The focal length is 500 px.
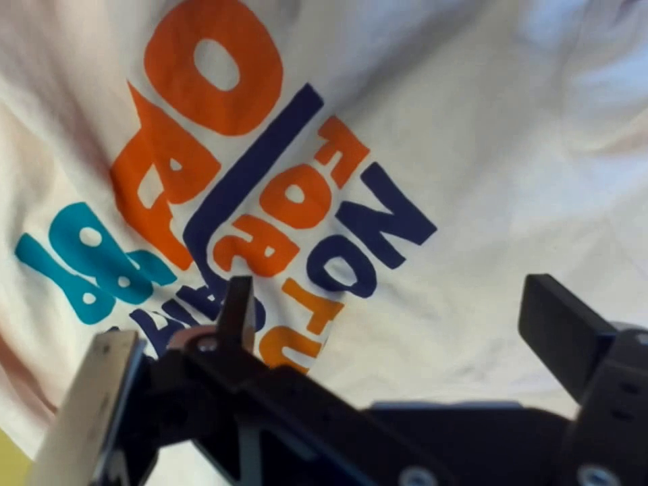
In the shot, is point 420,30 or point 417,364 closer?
point 420,30

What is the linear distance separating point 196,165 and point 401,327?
13.0 cm

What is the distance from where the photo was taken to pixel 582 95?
8.09 inches

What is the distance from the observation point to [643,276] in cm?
25.0

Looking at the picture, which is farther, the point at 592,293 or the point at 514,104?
the point at 592,293

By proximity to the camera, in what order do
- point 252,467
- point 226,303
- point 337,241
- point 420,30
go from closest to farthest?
point 252,467, point 226,303, point 420,30, point 337,241

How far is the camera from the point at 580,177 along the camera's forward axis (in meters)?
0.22

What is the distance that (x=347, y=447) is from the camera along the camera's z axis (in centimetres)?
7.6

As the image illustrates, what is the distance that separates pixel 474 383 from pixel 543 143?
0.433ft

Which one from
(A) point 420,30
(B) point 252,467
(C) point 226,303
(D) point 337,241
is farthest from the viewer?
(D) point 337,241

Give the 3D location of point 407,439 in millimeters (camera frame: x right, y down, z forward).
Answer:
(13, 32, 81)

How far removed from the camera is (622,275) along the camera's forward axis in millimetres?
249

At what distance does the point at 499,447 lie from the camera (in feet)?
0.28

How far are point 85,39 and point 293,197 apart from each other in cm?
10.3

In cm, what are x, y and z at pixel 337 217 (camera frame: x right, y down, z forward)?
(0.6, -1.1, 22.5)

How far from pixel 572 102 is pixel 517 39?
0.120ft

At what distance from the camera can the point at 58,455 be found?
3.16 inches

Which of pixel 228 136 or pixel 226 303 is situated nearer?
pixel 226 303

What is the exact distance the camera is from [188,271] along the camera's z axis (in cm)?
23.1

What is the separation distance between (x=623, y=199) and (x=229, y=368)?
0.672 ft

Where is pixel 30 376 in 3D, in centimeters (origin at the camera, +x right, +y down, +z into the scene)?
(-15.7, 7.1, 25.8)

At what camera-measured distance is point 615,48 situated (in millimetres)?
197

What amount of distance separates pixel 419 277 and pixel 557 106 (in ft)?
0.31
